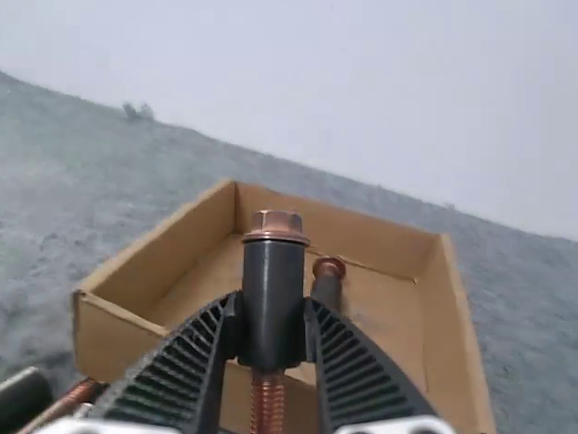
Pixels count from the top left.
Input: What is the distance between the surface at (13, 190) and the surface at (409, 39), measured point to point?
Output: approx. 32.6 centimeters
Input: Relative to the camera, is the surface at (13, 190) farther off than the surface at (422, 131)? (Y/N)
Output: N
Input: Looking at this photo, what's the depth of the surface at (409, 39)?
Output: approx. 34.0 centimeters
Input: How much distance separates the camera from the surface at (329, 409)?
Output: approx. 8.1 centimeters
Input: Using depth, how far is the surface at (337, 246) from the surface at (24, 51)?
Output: approx. 44.5 centimeters
